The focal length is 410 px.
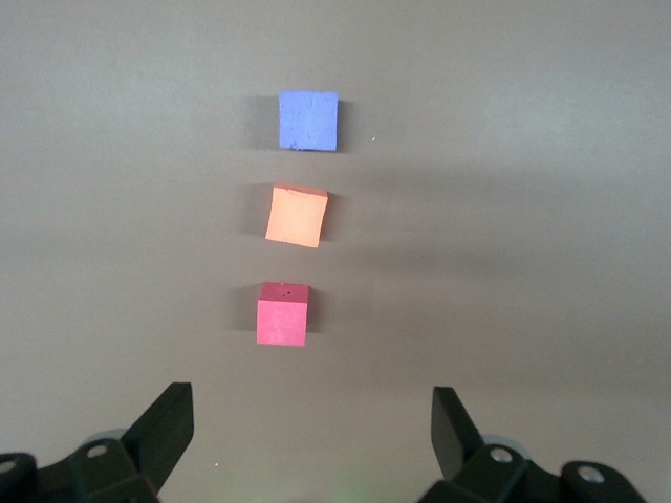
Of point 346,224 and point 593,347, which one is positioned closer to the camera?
point 346,224

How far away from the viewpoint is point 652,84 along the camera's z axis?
0.499 m

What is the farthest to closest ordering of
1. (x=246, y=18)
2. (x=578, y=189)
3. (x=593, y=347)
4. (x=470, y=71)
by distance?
(x=593, y=347)
(x=578, y=189)
(x=470, y=71)
(x=246, y=18)

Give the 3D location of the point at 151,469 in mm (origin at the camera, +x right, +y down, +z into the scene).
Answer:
(-55, 63, 119)

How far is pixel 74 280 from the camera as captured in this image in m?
0.526

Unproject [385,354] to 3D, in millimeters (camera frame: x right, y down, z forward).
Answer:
(67, 142, 584)

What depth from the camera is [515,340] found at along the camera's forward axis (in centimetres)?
59.0

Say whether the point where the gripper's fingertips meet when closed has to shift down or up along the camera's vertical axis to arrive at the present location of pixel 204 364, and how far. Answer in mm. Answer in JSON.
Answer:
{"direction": "down", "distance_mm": 90}

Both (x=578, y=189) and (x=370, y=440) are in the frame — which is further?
(x=370, y=440)

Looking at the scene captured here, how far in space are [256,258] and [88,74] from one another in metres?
0.284

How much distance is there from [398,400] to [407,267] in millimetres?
210

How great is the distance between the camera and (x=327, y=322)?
0.564m

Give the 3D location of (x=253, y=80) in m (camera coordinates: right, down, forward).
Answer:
(-0.100, -0.205, 0.471)

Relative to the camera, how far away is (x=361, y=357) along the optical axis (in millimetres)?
583

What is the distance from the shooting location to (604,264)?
0.565 m

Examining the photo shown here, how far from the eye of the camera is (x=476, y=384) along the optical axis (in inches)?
23.90

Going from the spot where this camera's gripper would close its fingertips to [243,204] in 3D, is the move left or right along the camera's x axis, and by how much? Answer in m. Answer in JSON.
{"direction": "left", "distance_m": 0.109}

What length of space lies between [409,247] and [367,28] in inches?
10.58

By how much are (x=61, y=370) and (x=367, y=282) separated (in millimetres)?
443

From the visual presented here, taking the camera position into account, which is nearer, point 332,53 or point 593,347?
point 332,53

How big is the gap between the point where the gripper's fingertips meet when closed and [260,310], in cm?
33.8

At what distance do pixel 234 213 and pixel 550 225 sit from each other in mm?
419

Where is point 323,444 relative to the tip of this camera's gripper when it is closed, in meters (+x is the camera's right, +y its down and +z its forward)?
(-0.013, 0.228, 0.457)

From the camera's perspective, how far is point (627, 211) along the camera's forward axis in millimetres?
544

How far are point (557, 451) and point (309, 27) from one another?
2.363 feet

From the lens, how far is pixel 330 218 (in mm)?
524

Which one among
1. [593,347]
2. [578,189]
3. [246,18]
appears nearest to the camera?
[246,18]
